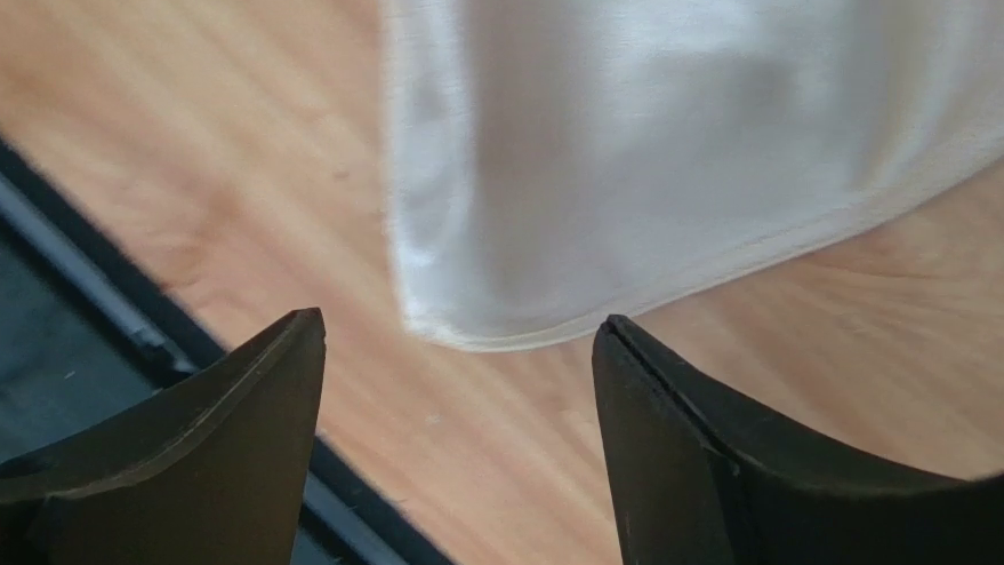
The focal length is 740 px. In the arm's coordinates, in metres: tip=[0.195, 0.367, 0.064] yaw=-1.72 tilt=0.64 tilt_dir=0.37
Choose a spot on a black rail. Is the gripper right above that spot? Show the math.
Black rail: pixel (74, 232)
Going straight down, the gripper lands at: (522, 248)
Error right in the picture ≈ -0.164 m
Error up in the picture ≈ -0.015 m (measured in the arm's xy plane; from this camera angle, the point appears above the landing spot)
Picture right, in the arm's axes = (cos(yaw), sin(yaw)) = (cos(-1.72), sin(-1.72)) = (-0.149, -0.989)
Picture up, in the arm's axes = (-sin(yaw), cos(yaw)) = (0.989, -0.149)
Move = error right × picture right + error up × picture up = -0.164 × (-0.149, -0.989) + (-0.015) × (0.989, -0.149) = (0.010, 0.164) m
Target = tip + move = (0.195, 0.367) + (0.010, 0.164) = (0.205, 0.531) m
Length of the move = √(0.010² + 0.164²) = 0.164 m
Lined up (within 0.02 m)? 0.164 ≥ 0.02, so no
